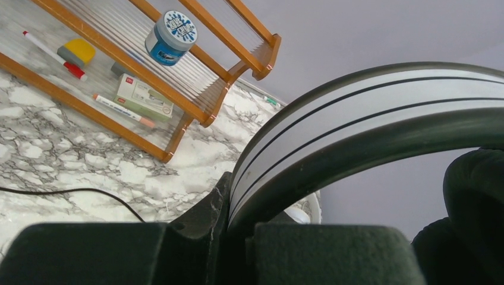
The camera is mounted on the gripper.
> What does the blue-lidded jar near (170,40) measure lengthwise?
about 89 mm
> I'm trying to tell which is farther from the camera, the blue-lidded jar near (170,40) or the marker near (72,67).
the marker
